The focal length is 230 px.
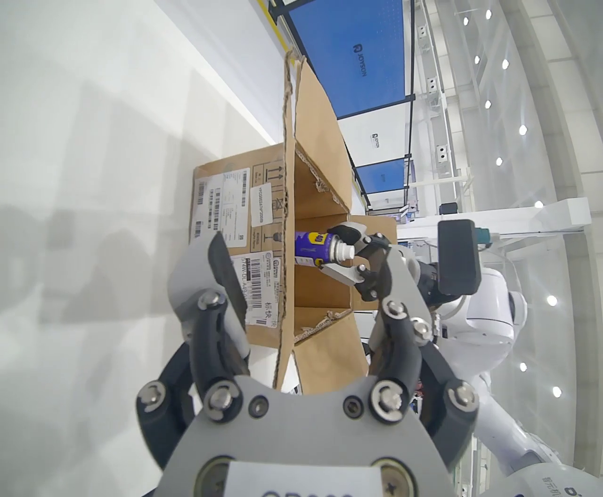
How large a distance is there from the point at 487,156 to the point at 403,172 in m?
2.873

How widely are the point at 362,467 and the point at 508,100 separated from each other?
6.781 m

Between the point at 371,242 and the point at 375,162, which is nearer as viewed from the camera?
the point at 371,242

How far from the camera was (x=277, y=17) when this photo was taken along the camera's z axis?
1.822m

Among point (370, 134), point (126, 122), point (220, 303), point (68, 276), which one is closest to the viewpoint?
point (220, 303)

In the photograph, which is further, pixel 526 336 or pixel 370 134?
pixel 526 336

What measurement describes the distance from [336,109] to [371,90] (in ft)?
1.628

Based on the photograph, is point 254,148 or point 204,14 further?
point 204,14

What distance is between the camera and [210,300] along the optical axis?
8.5 cm

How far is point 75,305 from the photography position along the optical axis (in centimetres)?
19.0

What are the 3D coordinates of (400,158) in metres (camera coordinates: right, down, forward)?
(1.562, -1.520, 3.768)

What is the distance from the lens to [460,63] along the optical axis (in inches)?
202.44

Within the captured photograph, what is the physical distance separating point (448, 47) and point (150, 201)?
779.1 centimetres

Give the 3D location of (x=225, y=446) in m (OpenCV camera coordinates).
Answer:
(-0.019, 0.046, 0.050)

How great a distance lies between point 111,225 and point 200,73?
0.272 metres

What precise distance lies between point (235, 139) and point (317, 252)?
0.281 m

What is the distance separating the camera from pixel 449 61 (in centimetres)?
517.5

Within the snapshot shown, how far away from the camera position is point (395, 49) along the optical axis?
2.078 meters

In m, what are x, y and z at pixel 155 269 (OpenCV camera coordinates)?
(-0.181, 0.025, 0.261)

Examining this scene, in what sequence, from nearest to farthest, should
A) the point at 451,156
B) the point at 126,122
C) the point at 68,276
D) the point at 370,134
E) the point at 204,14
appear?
the point at 68,276 → the point at 126,122 → the point at 204,14 → the point at 370,134 → the point at 451,156

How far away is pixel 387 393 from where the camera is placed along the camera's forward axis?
59 millimetres

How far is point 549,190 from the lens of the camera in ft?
11.954

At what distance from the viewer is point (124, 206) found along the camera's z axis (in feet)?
0.762
